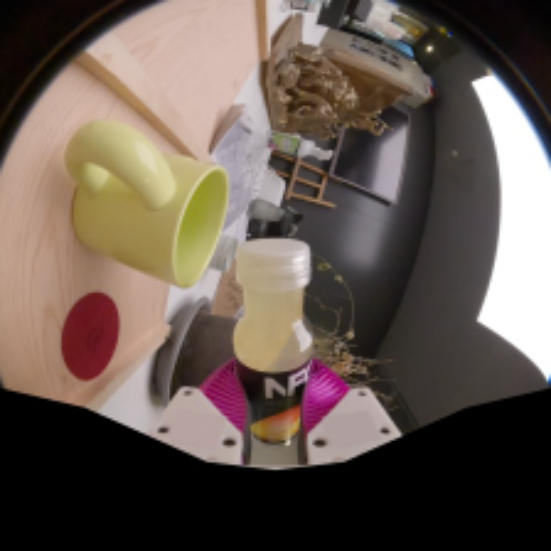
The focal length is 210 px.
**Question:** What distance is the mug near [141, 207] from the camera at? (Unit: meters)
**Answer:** 0.084

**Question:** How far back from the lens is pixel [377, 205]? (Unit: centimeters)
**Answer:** 230.4

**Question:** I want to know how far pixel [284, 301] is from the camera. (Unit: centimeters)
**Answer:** 9.7

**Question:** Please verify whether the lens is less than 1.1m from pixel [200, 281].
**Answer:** yes

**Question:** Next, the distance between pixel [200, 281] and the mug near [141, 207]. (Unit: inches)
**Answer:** 16.3

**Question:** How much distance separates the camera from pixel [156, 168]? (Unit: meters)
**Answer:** 0.067

